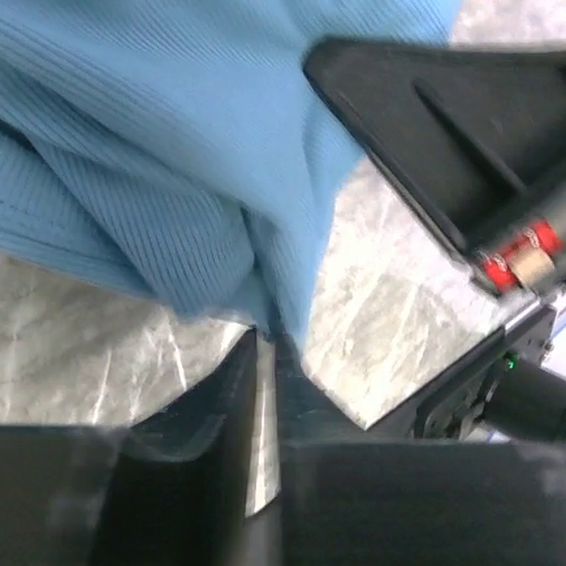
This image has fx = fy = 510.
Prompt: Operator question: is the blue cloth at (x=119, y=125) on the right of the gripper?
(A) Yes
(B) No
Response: (B) No

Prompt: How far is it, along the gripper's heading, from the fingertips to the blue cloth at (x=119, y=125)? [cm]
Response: 1.7 centimeters.

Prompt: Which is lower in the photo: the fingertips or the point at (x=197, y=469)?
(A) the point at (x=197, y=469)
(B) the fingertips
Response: (A) the point at (x=197, y=469)

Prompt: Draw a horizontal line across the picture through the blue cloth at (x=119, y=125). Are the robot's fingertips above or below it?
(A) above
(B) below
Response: (B) below

